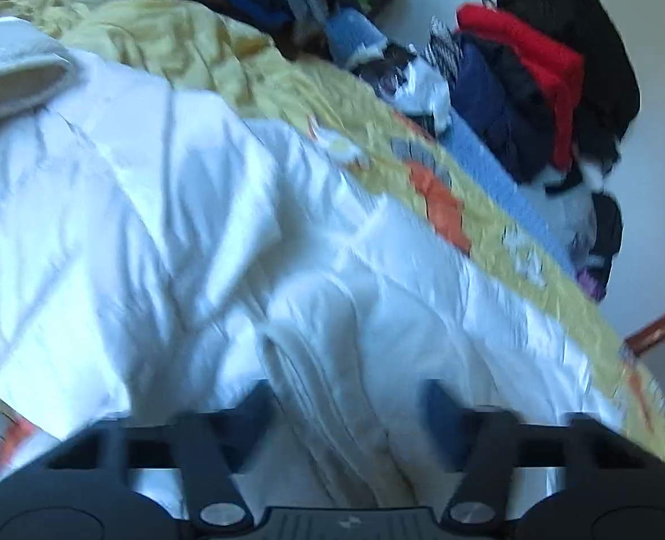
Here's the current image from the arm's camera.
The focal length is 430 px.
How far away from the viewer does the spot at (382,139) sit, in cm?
44.2 cm.
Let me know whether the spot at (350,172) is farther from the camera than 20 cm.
Yes.
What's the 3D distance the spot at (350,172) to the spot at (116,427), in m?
0.278 m.
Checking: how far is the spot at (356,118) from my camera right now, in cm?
42.6 cm.
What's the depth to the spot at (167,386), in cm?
13.1 cm.
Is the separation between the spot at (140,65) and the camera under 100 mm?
No.
